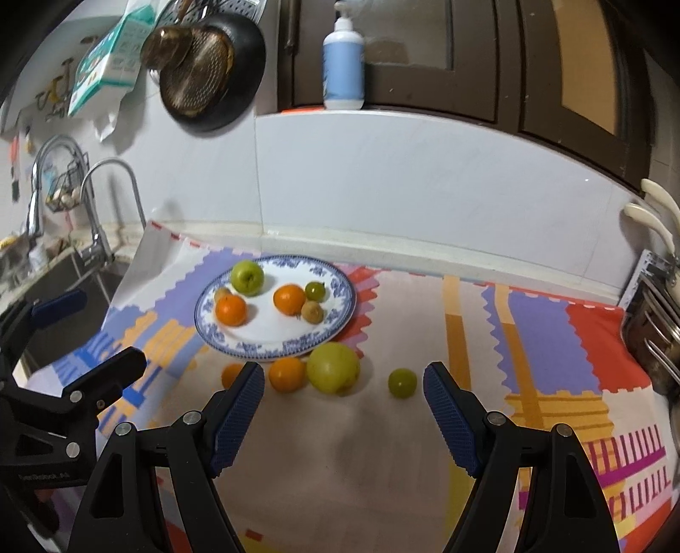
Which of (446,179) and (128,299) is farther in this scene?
(128,299)

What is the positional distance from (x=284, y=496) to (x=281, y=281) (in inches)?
11.55

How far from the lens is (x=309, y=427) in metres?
0.21

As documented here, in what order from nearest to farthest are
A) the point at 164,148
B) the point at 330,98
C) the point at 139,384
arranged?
the point at 139,384 < the point at 330,98 < the point at 164,148

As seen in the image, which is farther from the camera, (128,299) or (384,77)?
(128,299)

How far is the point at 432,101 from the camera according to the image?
1.011ft

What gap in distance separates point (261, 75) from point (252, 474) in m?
0.48

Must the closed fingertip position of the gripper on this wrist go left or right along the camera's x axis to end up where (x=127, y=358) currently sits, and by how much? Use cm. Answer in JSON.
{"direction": "left", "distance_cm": 10.7}

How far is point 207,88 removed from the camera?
26.1 centimetres

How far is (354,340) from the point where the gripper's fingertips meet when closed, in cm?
17.0

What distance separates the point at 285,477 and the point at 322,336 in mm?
154

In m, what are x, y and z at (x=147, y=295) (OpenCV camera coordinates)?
(-0.336, 0.005, 0.356)

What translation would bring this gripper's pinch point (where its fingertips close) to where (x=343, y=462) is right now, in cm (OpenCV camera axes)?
(-0.1, 10.2, 5.3)

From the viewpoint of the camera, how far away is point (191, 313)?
1.066 ft

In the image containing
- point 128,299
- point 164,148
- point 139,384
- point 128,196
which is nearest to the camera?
point 139,384

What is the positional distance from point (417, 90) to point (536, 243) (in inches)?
11.90

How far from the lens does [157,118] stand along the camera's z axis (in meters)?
0.34

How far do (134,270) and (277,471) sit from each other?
1.402 feet

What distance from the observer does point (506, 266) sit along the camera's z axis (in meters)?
0.36

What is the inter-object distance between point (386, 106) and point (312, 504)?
1.613 ft

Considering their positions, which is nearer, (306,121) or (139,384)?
(139,384)

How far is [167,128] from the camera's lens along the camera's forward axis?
1.140ft

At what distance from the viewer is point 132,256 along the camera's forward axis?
19.10 inches

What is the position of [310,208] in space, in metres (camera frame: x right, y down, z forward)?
(-0.053, -0.133, 0.396)

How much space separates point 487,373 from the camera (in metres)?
0.25

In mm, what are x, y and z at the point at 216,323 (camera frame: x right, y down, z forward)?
(-161, 38, 301)

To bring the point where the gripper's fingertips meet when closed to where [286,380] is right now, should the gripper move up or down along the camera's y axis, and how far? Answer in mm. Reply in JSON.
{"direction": "down", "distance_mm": 44}
